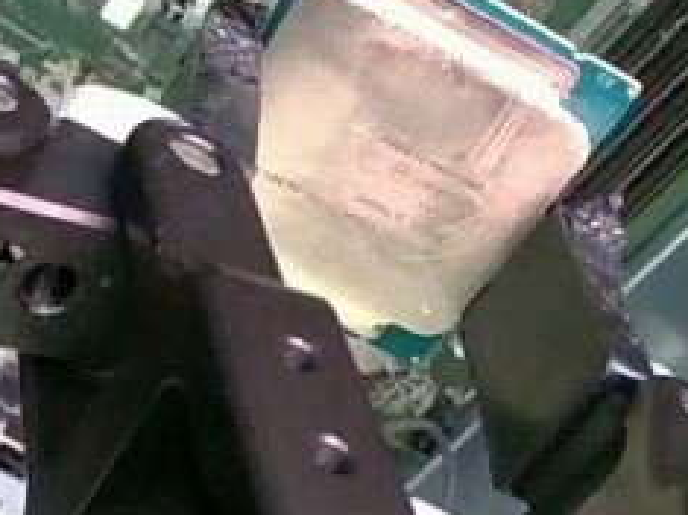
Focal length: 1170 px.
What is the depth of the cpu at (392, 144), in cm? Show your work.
Physical size ≈ 4.0 cm
Opposite edges: (263, 67), (529, 227)
Apparent size = √((529 − 263)² + (227 − 67)²) = 310 px
Depth = focal length × physical size ÷ apparent size = 1170 × 4.0 ÷ 310 = 15.1 cm
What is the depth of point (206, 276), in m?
0.090
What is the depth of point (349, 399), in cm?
8.4
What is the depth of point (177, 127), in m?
0.114
